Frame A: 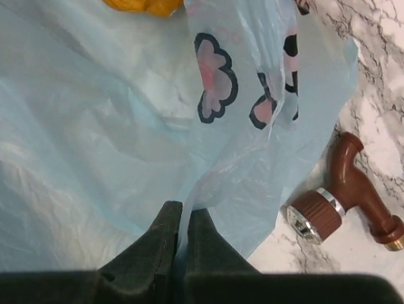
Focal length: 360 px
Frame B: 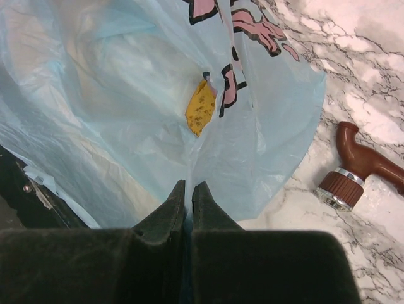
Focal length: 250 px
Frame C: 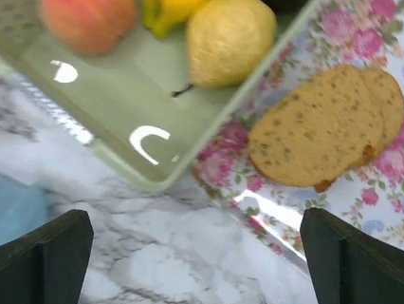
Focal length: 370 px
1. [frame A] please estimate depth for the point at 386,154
29.8 centimeters
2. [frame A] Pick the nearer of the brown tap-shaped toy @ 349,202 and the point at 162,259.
the point at 162,259
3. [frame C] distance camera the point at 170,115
35.4 centimeters
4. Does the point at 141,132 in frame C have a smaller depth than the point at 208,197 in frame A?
no
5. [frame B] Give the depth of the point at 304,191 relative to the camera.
28.2 centimeters
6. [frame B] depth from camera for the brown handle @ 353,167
24.7 centimeters
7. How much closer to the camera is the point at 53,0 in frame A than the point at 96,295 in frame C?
8.1 centimeters
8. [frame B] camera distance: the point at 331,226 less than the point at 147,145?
yes
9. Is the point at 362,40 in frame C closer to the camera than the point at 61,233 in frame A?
no
